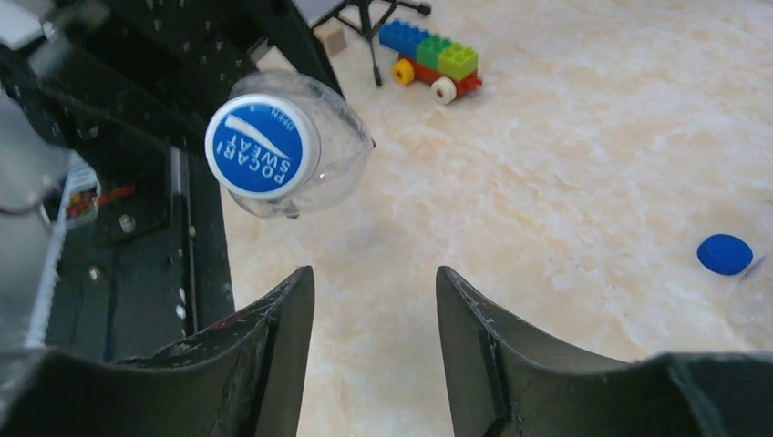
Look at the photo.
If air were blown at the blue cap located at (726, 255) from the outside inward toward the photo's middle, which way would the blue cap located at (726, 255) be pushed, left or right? left
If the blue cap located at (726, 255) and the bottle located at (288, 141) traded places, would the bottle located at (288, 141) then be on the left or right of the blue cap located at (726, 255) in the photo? right
